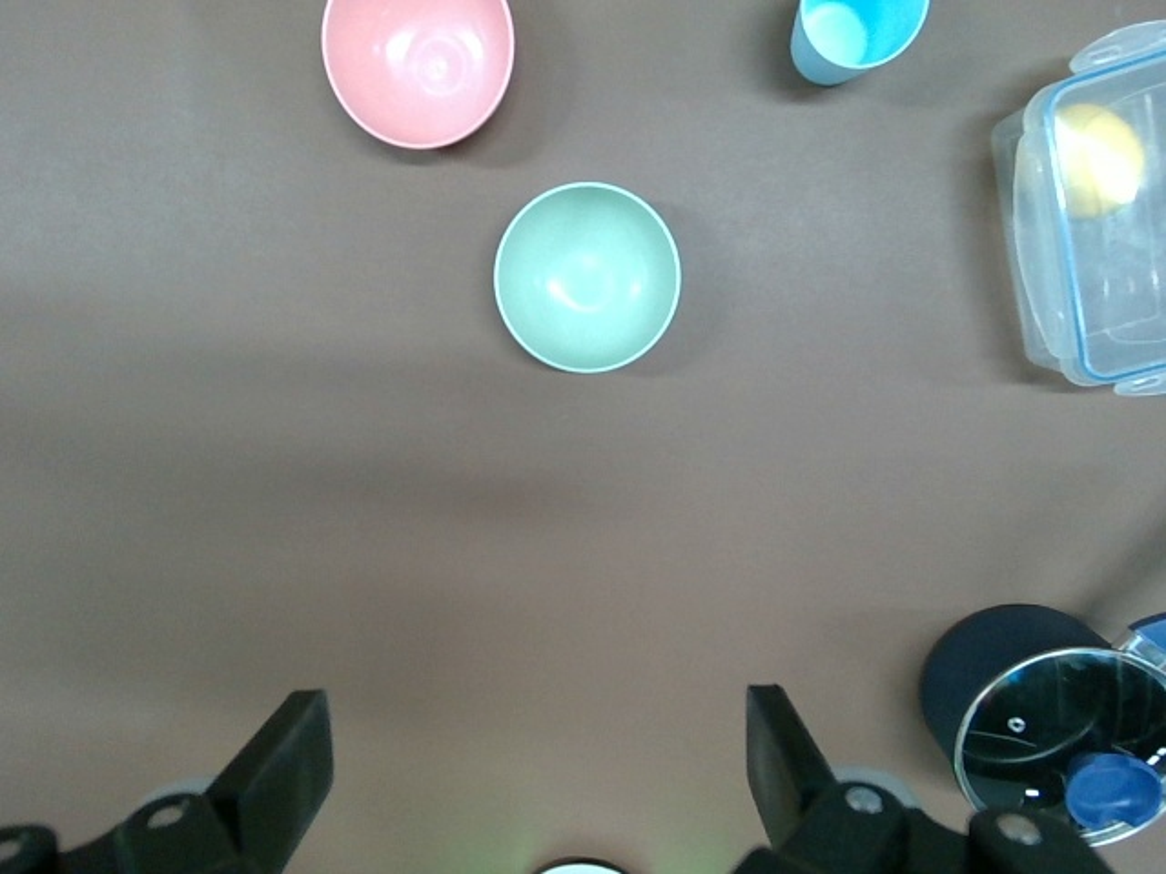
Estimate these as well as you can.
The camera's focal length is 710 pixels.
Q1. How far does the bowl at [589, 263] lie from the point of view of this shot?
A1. 55.2 centimeters

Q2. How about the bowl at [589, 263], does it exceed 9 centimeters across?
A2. yes

